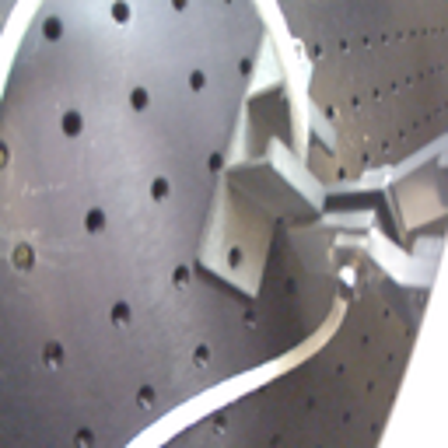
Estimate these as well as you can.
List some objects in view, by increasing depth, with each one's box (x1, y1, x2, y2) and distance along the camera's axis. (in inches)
- grey metal bracket: [392, 133, 448, 234]; 4.0 in
- white tube: [252, 0, 308, 164]; 4.0 in
- grey metal bracket: [287, 210, 444, 329]; 4.3 in
- white tube: [126, 298, 350, 448]; 4.6 in
- grey metal bracket: [200, 35, 336, 298]; 4.9 in

